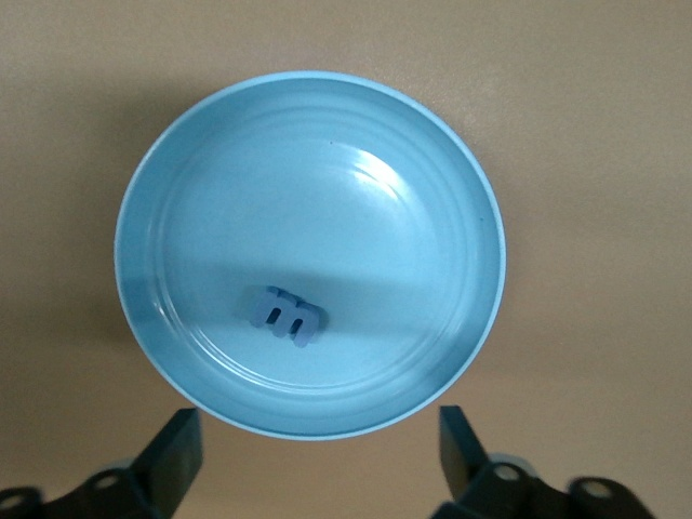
> Quick one: depth of the blue plate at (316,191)? Measure in millimetres.
221 millimeters
> The blue plate sideways from the fingers: how far? Measure in millimetres.
5 millimeters left
> Should the gripper go up or down in the onboard camera view so it's aimed squarely at the blue plate?
up
